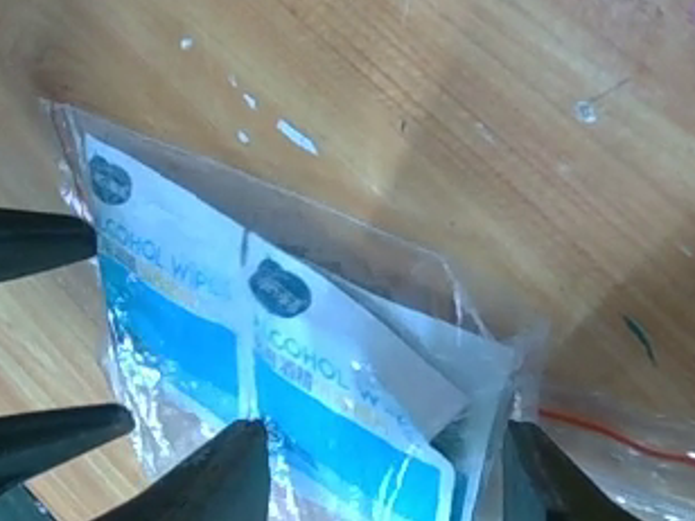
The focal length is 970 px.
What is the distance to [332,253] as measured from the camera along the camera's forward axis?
16.6 centimetres

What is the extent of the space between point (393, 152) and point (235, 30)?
0.034 meters

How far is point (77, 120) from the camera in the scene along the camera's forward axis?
0.200 metres

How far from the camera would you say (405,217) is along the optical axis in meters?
0.150

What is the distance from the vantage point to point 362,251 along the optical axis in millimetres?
161

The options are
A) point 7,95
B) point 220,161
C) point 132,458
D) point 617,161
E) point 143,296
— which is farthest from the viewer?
point 132,458

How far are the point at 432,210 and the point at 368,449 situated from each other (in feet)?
0.144

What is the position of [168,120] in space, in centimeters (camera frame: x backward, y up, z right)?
(-18.2, 2.5, -3.2)

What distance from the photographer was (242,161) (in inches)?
6.77

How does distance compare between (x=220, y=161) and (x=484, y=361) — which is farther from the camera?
(x=220, y=161)

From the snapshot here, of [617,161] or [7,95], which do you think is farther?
[7,95]

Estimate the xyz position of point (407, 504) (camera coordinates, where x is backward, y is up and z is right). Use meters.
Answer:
(-0.162, -0.041, 0.010)

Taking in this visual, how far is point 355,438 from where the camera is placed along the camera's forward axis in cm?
16.4

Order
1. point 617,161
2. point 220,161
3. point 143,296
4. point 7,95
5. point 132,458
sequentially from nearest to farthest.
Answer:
point 617,161
point 220,161
point 143,296
point 7,95
point 132,458

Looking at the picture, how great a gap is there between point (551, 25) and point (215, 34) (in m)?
0.064

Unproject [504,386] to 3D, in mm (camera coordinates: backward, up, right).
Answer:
(-146, -19, 24)

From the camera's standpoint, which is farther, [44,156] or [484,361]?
[44,156]

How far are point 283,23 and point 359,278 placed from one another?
0.043 metres

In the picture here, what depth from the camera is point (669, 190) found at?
11.7cm

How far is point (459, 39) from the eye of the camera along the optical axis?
0.424 ft

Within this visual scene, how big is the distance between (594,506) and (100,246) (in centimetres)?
13.3

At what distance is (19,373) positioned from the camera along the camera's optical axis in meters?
0.286
